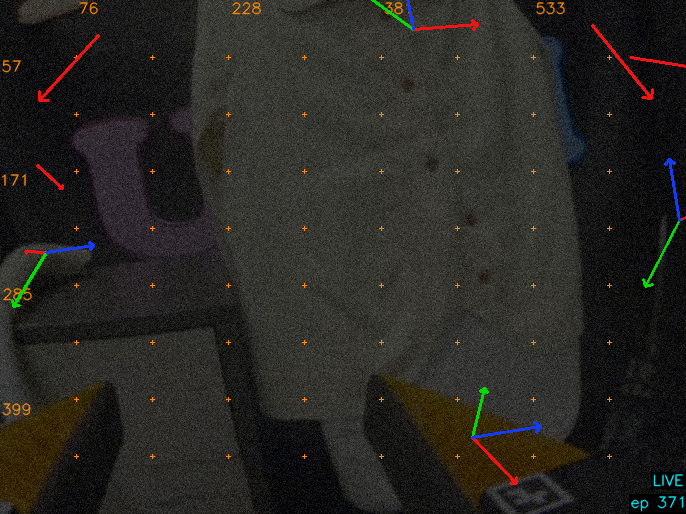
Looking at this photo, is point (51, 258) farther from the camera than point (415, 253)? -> No.
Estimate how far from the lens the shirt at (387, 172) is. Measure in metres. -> About 0.537 meters.
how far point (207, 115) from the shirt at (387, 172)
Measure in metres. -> About 0.207 meters.
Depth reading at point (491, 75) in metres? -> About 0.564 meters.
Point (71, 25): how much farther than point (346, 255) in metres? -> About 0.187 meters.
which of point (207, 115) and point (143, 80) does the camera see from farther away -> Point (143, 80).
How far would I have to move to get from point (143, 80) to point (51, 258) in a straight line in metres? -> About 0.482 meters.
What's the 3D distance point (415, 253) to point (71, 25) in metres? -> About 0.755 meters.
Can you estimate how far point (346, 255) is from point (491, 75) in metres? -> About 0.308 meters.
